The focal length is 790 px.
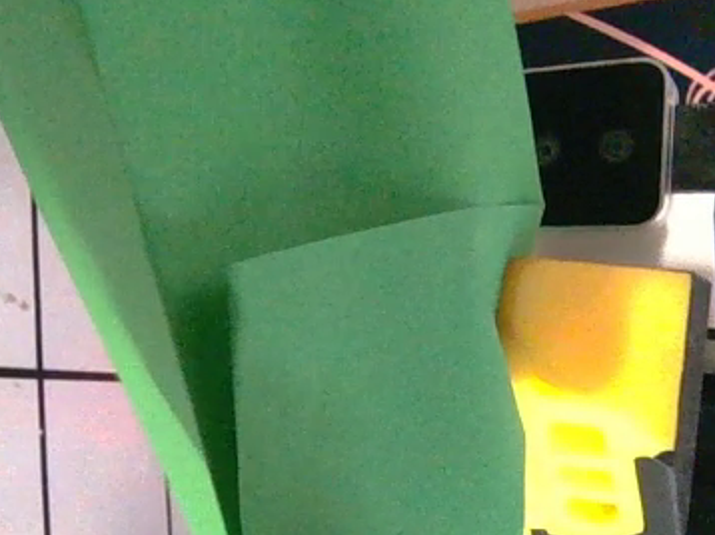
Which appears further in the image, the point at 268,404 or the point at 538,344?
the point at 538,344

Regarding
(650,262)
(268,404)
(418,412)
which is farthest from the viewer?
(650,262)

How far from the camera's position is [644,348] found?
0.13 m

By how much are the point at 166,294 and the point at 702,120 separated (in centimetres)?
16.9

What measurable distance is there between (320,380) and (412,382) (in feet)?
0.06

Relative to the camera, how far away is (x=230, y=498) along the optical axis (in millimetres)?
86

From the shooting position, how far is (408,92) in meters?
0.12

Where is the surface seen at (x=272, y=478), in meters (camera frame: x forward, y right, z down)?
(0.085, -0.009, 0.023)

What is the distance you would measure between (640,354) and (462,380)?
0.03 metres

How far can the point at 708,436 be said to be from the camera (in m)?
0.18

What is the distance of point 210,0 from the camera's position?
0.298 ft

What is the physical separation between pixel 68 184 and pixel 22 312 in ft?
0.74

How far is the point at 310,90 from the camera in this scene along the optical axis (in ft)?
0.34

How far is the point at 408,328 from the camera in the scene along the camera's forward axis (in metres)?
0.10

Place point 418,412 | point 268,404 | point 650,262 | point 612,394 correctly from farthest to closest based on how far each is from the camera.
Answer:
point 650,262 → point 612,394 → point 418,412 → point 268,404

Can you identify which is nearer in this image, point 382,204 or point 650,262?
point 382,204

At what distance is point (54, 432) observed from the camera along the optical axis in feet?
0.97

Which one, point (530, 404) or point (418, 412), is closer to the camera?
point (418, 412)

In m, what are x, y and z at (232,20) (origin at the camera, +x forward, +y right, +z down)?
(0.093, -0.014, -0.028)

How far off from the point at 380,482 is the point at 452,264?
34mm

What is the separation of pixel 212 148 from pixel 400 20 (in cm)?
4.0

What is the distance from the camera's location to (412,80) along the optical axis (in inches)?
4.63

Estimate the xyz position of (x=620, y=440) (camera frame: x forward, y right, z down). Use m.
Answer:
(0.130, 0.043, 0.029)
